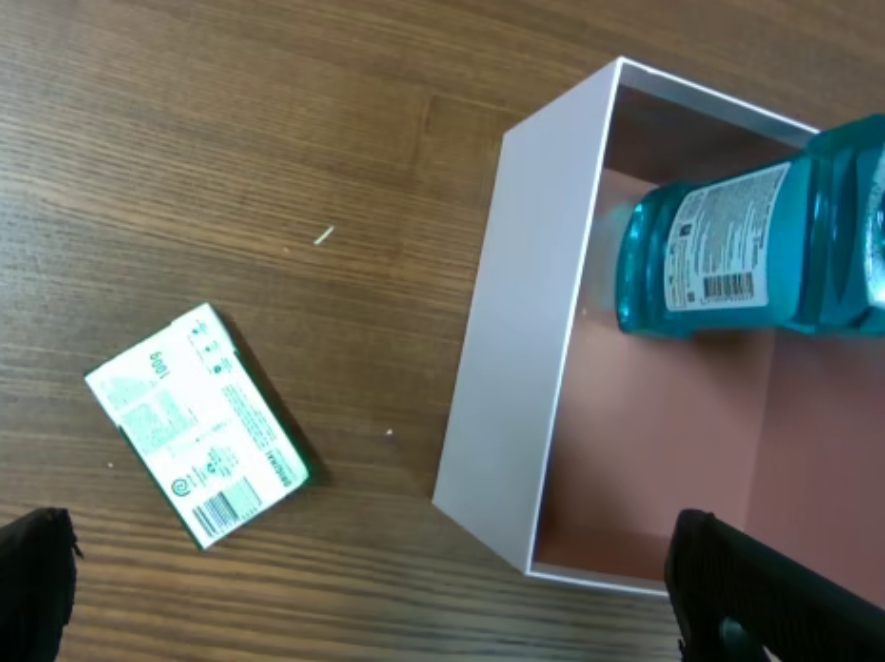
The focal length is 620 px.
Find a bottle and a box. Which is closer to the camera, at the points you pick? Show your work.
Bottle: at (798, 246), depth ~ 22.3 cm
Box: at (777, 430), depth ~ 33.9 cm
Compare the depths: 22.3 < 33.9
Closer: bottle
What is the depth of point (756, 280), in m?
0.238
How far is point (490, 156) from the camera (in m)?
0.313
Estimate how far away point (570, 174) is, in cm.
23.8
